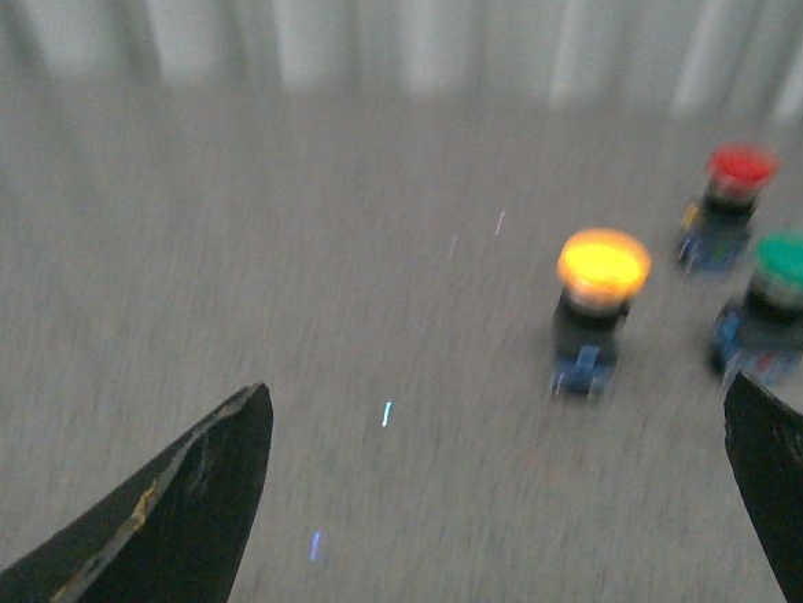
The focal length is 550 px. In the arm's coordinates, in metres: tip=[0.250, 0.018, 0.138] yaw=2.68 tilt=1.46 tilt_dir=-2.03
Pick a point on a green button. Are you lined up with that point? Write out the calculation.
Green button: at (800, 260)
Where the gripper would land if lowered vertically: below the picture
Offset right in the picture ≈ 0.156 m
Offset up in the picture ≈ 0.133 m
Picture right, in the arm's axes = (cos(yaw), sin(yaw)) = (cos(2.68), sin(2.68)) = (-0.895, 0.445)
Picture up, in the arm's axes = (-sin(yaw), cos(yaw)) = (-0.445, -0.895)
Move = offset right × picture right + offset up × picture up = 0.156 × (-0.895, 0.445) + 0.133 × (-0.445, -0.895) = (-0.199, -0.050) m
New position = tip + move = (0.250, 0.018) + (-0.199, -0.050) = (0.051, -0.032) m
Length of the move = √((-0.199)² + (-0.050)²) = 0.205 m
Lined up (within 0.02 m)? 0.205 ≥ 0.02, so no
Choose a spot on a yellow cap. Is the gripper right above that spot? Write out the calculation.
Yellow cap: at (601, 263)
Where the gripper would land if lowered vertically: below the picture
Offset right in the picture ≈ 0.063 m
Offset up in the picture ≈ 0.126 m
Picture right, in the arm's axes = (cos(yaw), sin(yaw)) = (cos(2.68), sin(2.68)) = (-0.895, 0.445)
Picture up, in the arm's axes = (-sin(yaw), cos(yaw)) = (-0.445, -0.895)
Move = offset right × picture right + offset up × picture up = 0.063 × (-0.895, 0.445) + 0.126 × (-0.445, -0.895) = (-0.112, -0.085) m
New position = tip + move = (0.250, 0.018) + (-0.112, -0.085) = (0.138, -0.067) m
Length of the move = √((-0.112)² + (-0.085)²) = 0.141 m
Lined up (within 0.02 m)? 0.141 ≥ 0.02, so no
